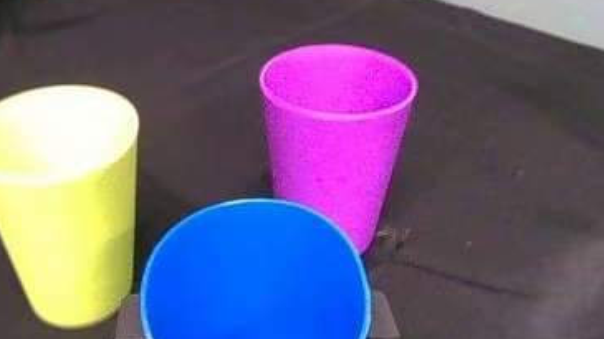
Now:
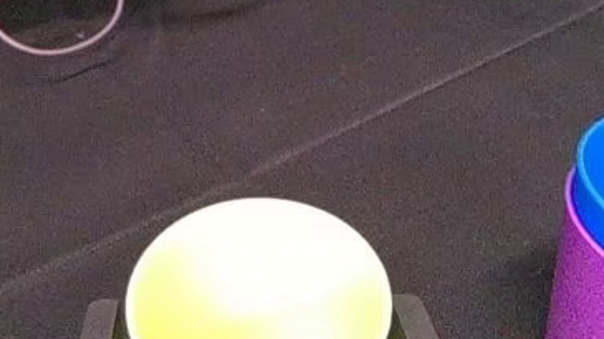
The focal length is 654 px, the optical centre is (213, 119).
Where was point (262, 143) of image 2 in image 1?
hidden
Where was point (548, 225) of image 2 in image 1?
hidden
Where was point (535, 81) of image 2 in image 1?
hidden
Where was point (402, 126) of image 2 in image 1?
[200, 90]
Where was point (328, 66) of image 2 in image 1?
[147, 55]
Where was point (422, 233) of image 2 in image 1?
[207, 153]
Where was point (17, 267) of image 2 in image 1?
out of view
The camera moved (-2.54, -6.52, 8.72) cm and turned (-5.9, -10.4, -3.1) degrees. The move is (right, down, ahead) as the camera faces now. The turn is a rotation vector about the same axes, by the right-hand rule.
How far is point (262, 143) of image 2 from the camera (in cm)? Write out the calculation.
In image 1: hidden, so can't triangulate
Depth by eye ≈ 33.1 cm
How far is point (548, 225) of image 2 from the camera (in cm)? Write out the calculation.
In image 1: hidden, so can't triangulate
Depth by eye ≈ 27.2 cm
